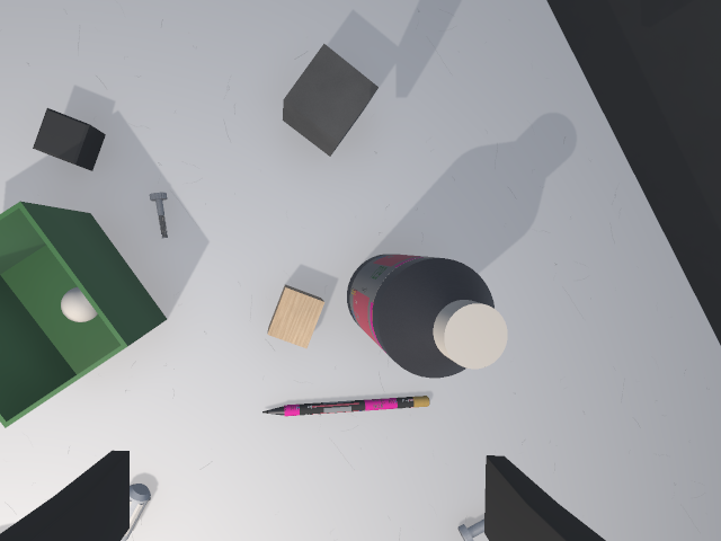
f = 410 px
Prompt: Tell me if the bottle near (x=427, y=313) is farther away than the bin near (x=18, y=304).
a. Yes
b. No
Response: b. No

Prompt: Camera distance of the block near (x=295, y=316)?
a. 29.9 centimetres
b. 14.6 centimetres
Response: a. 29.9 centimetres

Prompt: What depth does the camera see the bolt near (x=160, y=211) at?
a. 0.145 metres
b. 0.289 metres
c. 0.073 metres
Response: b. 0.289 metres

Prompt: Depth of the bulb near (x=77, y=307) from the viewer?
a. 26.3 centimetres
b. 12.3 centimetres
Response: a. 26.3 centimetres

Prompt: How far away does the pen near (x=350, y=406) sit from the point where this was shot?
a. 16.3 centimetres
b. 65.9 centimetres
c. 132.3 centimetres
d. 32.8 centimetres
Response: d. 32.8 centimetres

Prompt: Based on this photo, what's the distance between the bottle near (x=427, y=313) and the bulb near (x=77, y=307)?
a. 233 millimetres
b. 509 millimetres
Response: a. 233 millimetres

